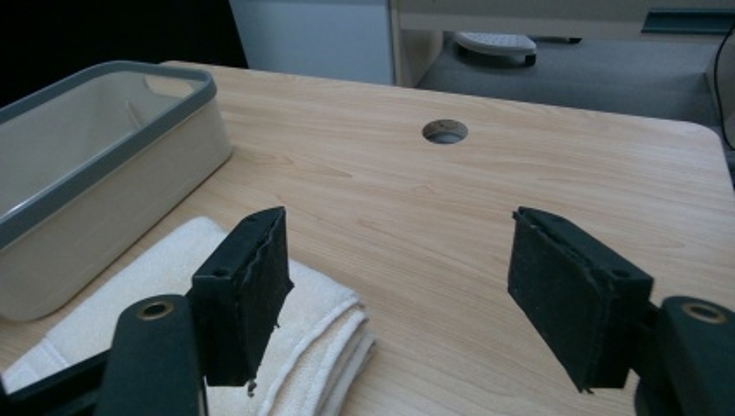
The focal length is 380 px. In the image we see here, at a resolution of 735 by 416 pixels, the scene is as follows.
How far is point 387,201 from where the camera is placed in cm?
34.1

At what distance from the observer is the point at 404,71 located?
1.559 meters

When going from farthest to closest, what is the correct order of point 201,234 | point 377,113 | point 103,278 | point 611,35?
1. point 611,35
2. point 377,113
3. point 103,278
4. point 201,234

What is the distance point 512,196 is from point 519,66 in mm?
1652

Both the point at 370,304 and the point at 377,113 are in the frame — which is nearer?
the point at 370,304

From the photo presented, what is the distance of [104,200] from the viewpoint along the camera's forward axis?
0.297 m

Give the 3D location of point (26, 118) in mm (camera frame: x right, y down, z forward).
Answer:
(-353, -92, 389)

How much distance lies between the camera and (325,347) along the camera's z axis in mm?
196

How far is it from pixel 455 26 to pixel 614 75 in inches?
30.69

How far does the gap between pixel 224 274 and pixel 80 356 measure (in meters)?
0.195

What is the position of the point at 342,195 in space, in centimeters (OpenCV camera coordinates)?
(-2.3, -1.2, 35.5)

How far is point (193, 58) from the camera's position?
1.322m

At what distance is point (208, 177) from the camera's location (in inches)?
15.72

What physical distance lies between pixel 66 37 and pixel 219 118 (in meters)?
0.964

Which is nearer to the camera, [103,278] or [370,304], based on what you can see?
[370,304]

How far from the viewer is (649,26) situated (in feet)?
3.626

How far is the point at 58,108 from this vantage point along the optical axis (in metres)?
0.410

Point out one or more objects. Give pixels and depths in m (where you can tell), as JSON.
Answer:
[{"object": "towel", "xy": [172, 286]}, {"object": "bin", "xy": [104, 163], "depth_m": 0.288}]
